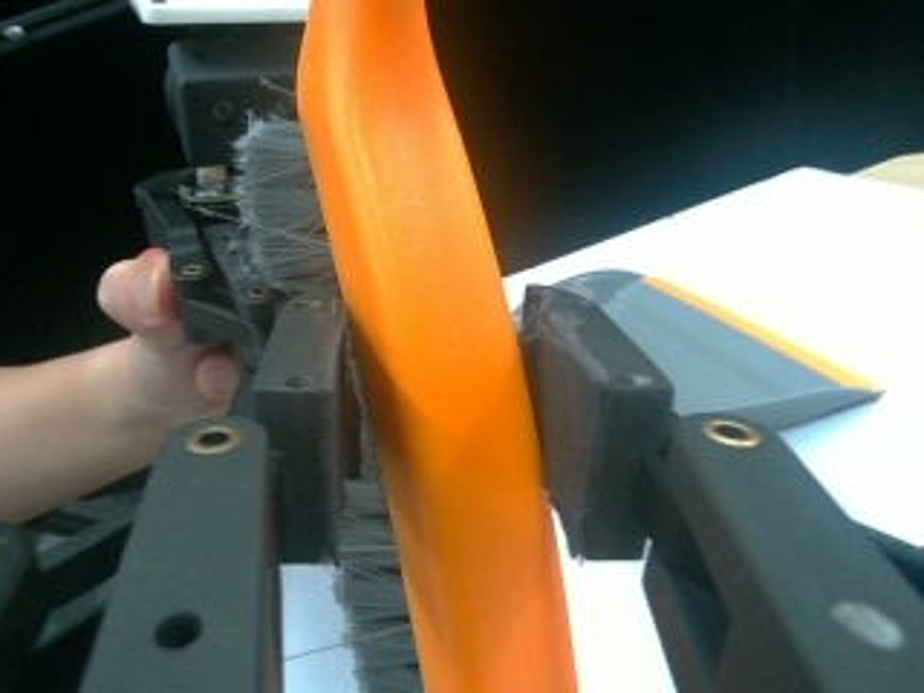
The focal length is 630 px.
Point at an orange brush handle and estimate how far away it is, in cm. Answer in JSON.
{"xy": [443, 379], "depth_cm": 8.6}
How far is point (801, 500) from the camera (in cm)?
5.9
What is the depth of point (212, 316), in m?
0.158
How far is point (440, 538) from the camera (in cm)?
8.7
